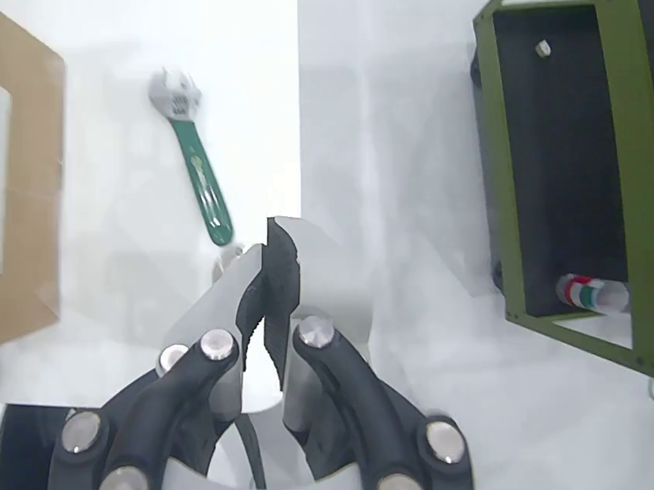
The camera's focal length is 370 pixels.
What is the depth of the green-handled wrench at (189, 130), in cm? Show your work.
Real size ≈ 14.8 cm
Edges: (163, 69), (233, 230)
Apparent size = √((233 - 163)² + (230 - 69)²) = 176 px
Distance = focal length · real size / apparent size = 370 · 14.8 / 176 = 31.1 cm
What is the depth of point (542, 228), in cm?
74.4
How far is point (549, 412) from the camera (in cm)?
87.3
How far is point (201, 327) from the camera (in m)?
0.096
